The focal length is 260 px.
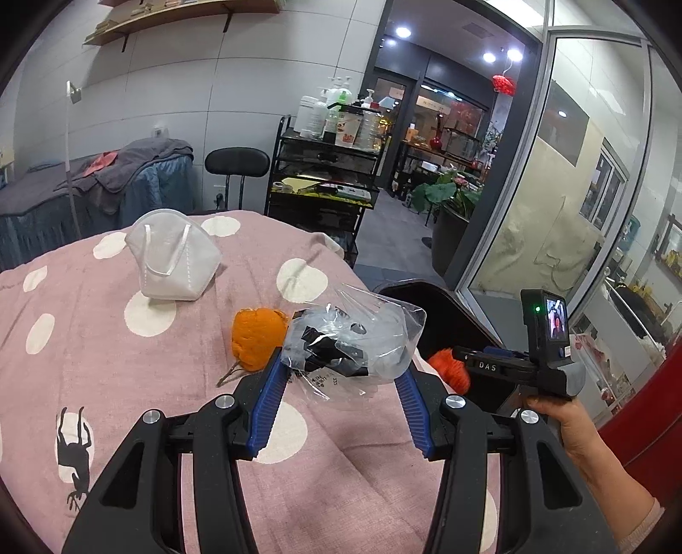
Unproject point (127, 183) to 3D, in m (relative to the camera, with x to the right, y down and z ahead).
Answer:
(-0.687, -0.330, 0.577)

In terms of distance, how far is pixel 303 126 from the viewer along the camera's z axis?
83.9cm

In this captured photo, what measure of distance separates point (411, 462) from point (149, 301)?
0.313 metres

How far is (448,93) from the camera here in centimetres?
333.6

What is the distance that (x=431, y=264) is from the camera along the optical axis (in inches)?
94.04

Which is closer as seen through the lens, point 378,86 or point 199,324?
point 199,324

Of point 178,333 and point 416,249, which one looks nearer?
point 178,333

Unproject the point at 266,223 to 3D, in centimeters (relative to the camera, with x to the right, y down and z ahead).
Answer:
(-12.5, -10.4, 41.4)

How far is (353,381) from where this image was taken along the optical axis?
0.111 m

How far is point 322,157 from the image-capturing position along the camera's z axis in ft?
2.534

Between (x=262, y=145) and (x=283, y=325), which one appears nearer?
(x=283, y=325)

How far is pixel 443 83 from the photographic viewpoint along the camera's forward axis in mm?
3194

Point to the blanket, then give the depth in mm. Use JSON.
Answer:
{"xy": [128, 384], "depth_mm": 171}

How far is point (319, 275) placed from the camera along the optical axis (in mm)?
337

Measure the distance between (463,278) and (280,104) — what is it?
1.588 meters

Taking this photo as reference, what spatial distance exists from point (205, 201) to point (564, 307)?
153.2 centimetres

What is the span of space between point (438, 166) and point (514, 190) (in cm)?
261.9

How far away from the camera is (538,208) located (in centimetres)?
139.5
